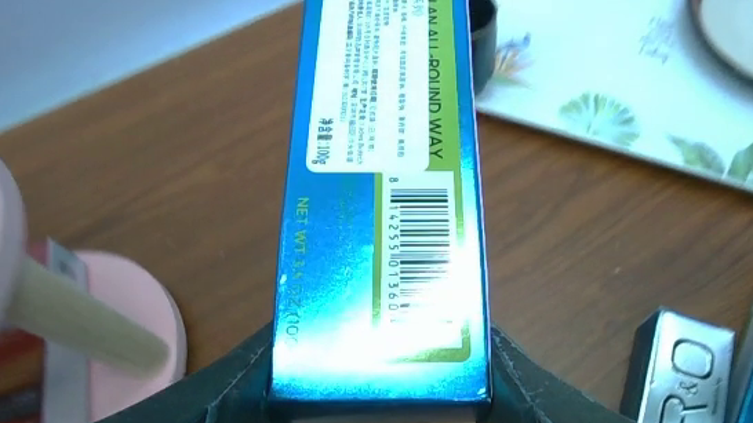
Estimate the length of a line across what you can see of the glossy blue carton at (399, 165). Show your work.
True size ≈ 4.7 cm
Opposite edges: (288, 165), (477, 165)
Apparent size = 477 - 288 = 189 px
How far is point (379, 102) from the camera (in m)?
0.14
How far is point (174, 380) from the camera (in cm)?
36.2
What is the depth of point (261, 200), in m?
0.45
